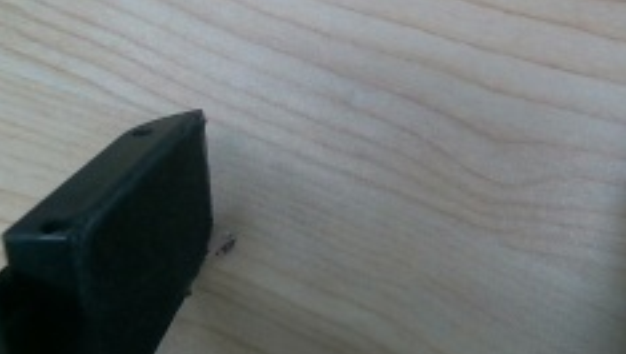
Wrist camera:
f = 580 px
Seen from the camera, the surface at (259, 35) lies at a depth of 0.12 m.
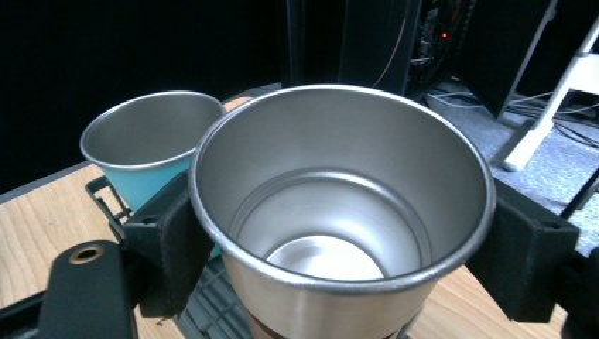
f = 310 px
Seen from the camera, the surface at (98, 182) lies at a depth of 0.23 m.
